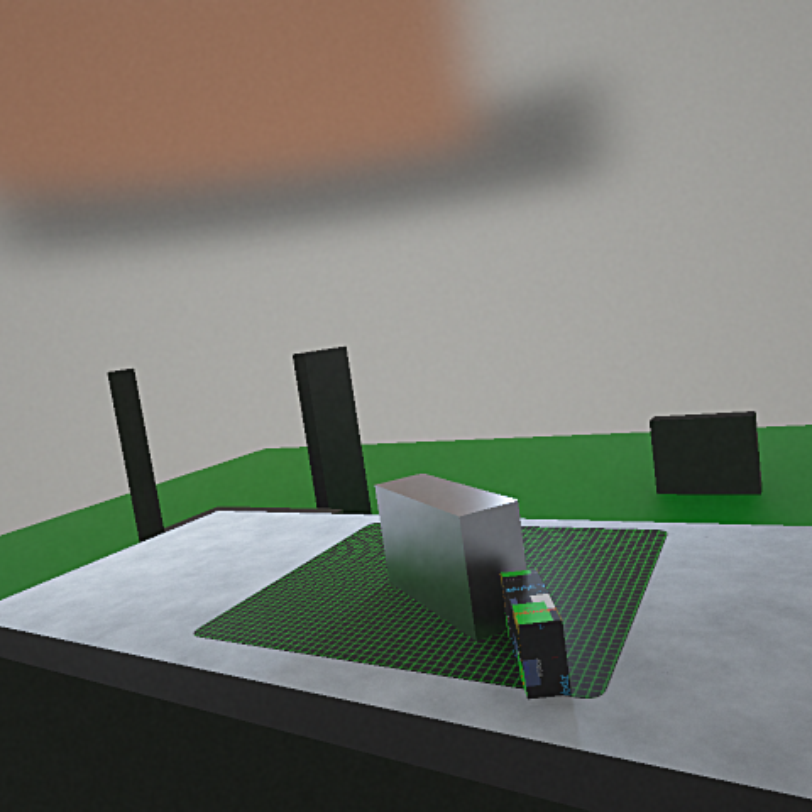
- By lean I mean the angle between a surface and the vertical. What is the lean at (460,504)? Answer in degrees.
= 90
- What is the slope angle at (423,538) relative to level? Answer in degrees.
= 90
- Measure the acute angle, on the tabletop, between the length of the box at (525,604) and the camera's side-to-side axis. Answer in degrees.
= 89
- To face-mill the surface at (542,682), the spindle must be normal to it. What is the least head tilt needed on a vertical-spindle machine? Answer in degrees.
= 90
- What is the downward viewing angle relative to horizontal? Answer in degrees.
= 6
